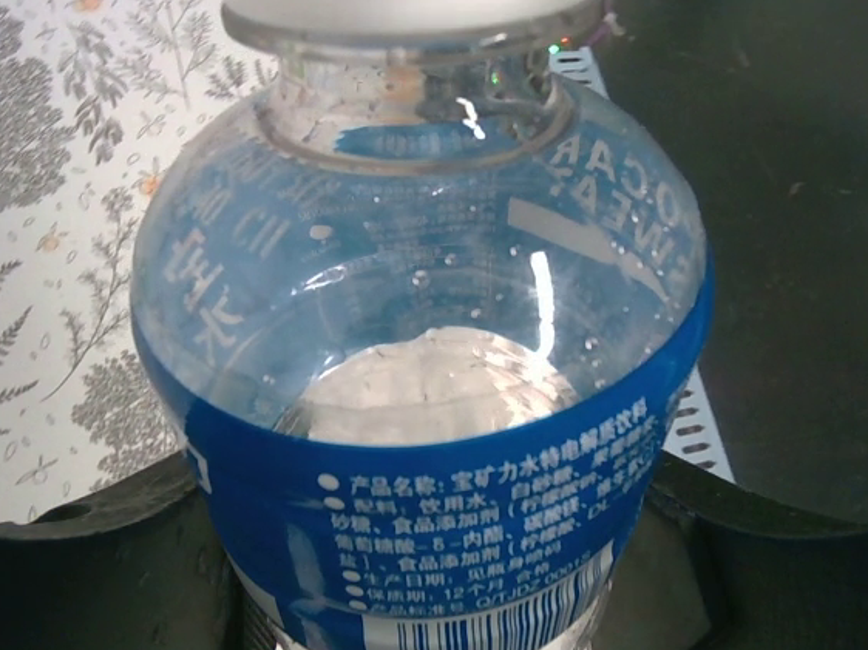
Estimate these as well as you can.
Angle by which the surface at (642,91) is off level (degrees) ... 0
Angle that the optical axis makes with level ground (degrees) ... 70
